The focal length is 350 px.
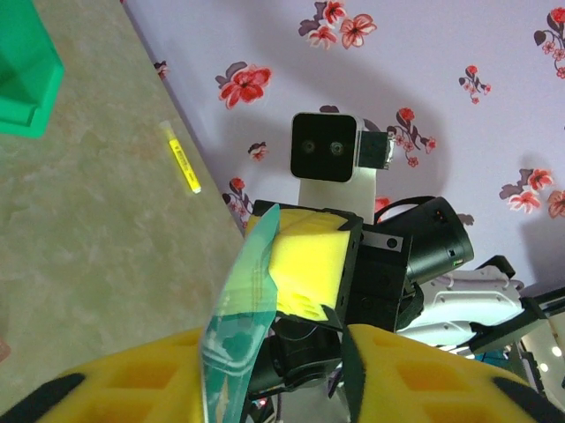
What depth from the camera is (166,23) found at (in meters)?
0.716

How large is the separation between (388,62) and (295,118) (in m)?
0.545

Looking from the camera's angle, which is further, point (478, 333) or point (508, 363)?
point (508, 363)

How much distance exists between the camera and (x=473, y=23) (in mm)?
636

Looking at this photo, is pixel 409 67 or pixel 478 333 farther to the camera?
pixel 409 67

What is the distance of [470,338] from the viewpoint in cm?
45.7

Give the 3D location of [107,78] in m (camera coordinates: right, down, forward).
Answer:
(-0.258, -0.195, 0.506)

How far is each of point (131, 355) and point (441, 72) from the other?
740mm

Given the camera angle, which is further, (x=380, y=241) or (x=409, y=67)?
(x=409, y=67)

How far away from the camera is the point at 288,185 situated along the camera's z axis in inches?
29.27

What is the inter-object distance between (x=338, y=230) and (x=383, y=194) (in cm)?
59.1

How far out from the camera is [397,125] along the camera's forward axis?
69.0 cm

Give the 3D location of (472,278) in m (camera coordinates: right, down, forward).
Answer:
(0.225, 0.079, 0.407)

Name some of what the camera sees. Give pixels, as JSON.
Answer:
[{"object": "card", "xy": [240, 308]}]

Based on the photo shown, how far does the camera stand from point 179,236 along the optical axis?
0.499 metres

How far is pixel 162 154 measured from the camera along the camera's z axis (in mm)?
559

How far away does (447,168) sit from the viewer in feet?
2.271

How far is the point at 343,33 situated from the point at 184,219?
1.540 ft
